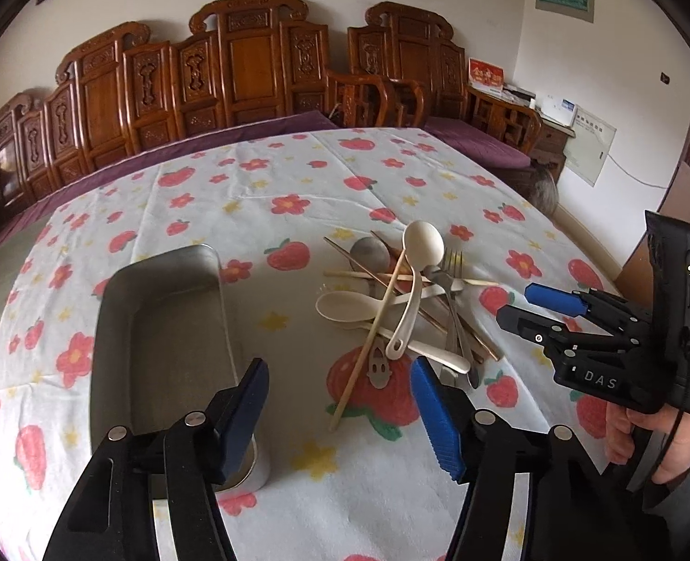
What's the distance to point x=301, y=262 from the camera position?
30.5 cm
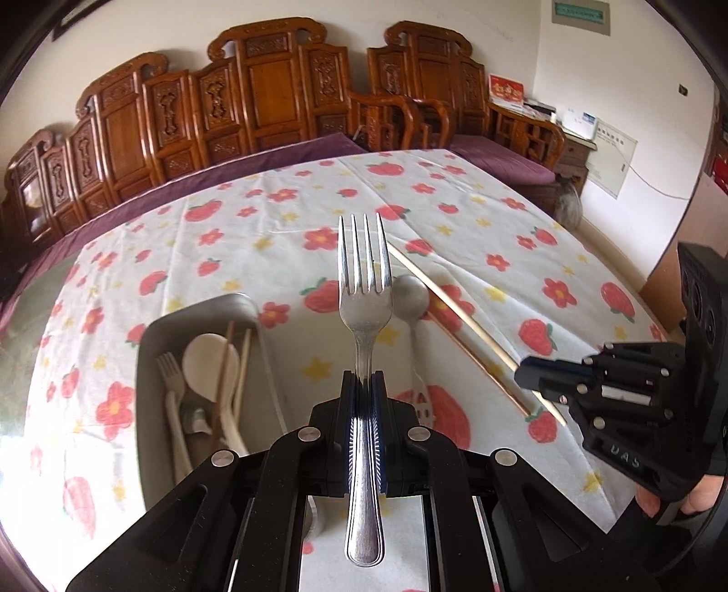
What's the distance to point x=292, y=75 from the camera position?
85.6 cm
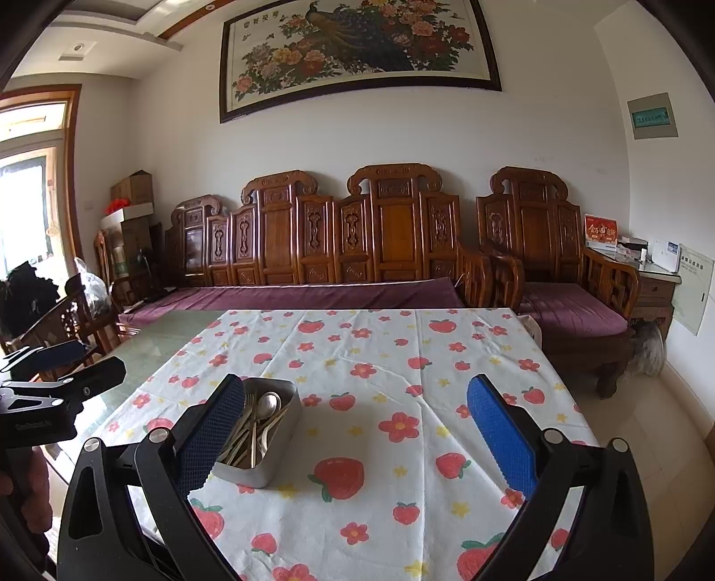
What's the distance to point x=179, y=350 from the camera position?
71.3 cm
